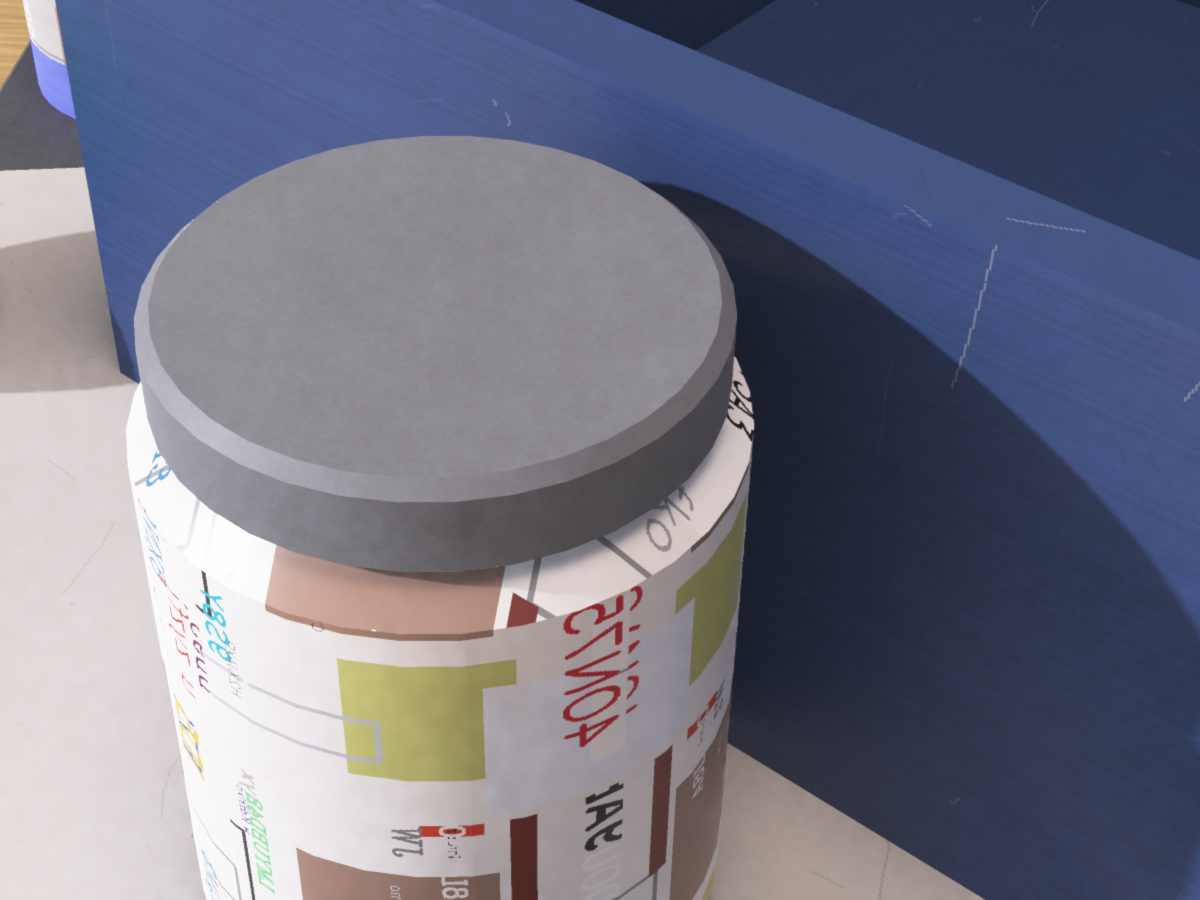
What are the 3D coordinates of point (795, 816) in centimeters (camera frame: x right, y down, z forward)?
(3.3, 6.1, 34.2)

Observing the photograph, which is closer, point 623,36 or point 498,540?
point 498,540

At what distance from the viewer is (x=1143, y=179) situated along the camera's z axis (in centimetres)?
48.5

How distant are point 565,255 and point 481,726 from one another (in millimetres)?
61

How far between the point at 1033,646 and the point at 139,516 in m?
0.13

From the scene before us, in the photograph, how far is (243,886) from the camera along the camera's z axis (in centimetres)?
29.2

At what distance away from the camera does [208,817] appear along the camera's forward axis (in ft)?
0.95

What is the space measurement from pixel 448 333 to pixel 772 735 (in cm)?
12.1

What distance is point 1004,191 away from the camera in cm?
26.9

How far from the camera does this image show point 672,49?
29.5 centimetres

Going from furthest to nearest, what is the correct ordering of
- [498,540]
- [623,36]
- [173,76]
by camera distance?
[173,76] → [623,36] → [498,540]

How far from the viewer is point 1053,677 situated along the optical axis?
293 mm

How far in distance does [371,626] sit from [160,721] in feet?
0.41

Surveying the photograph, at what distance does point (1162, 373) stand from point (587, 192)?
7.9cm

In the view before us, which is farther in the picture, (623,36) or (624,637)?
(623,36)

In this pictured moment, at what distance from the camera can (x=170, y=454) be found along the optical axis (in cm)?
25.0

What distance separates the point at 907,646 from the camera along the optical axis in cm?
31.0

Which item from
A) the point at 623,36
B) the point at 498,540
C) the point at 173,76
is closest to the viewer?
the point at 498,540

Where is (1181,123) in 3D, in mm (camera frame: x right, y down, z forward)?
(143, -80, 504)

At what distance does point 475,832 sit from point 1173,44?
35.0 centimetres

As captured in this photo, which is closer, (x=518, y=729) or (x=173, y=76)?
(x=518, y=729)

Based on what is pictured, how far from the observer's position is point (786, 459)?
1.005ft

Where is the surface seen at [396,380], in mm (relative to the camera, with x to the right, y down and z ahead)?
(-24, -8, 246)
